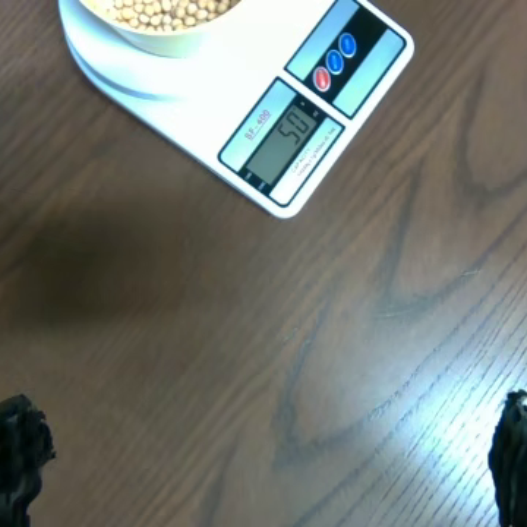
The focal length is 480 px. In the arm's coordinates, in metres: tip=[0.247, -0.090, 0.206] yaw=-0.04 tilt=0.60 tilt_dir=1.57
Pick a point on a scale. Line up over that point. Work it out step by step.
Scale: at (261, 104)
Going straight down, the gripper lands at: (282, 362)
Offset right in the picture ≈ -0.014 m
Offset up in the picture ≈ 0.165 m
Picture right, in the arm's axes = (cos(yaw), sin(yaw)) = (cos(-0.04), sin(-0.04)) = (0.999, -0.040)
Picture up, in the arm's axes = (-sin(yaw), cos(yaw)) = (0.040, 0.999)
Move = offset right × picture right + offset up × picture up = -0.014 × (0.999, -0.040) + 0.165 × (0.040, 0.999) = (-0.007, 0.165) m
Goal = tip + move = (0.247, -0.090) + (-0.007, 0.165) = (0.240, 0.075) m
Distance to move = √((-0.007)² + 0.165²) = 0.165 m
Lined up already (within 0.02 m)? 0.165 ≥ 0.02, so no
